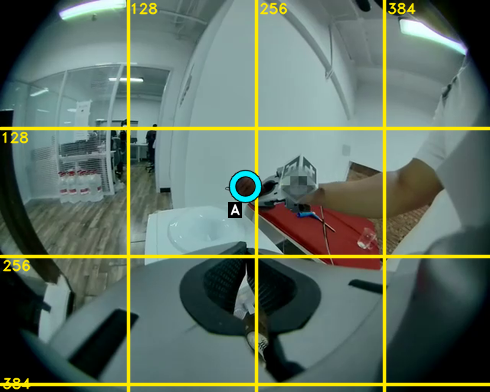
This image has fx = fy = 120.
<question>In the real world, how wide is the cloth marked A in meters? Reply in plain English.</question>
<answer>Width-wise, the cloth marked A comes in at 0.077 m.</answer>
